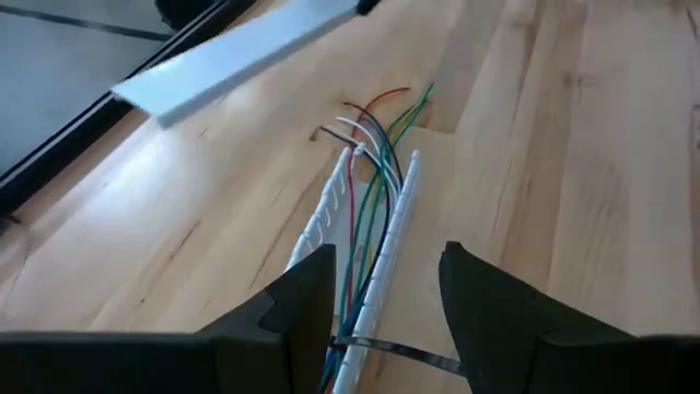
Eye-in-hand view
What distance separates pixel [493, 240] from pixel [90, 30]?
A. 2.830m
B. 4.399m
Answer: A. 2.830m
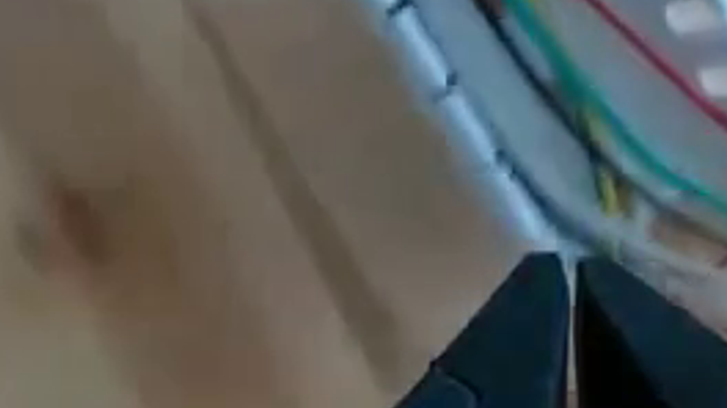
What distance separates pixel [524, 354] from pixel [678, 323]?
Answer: 0.016m
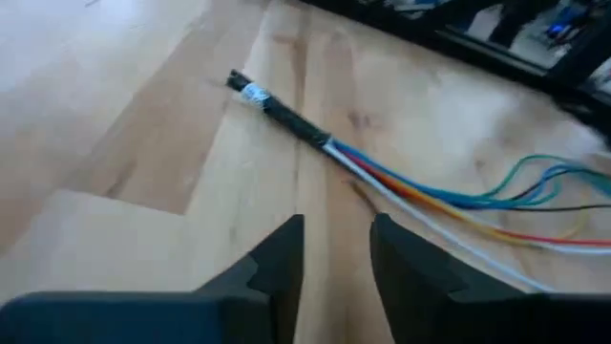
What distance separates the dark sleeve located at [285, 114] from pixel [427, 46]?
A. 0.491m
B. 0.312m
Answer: B. 0.312m
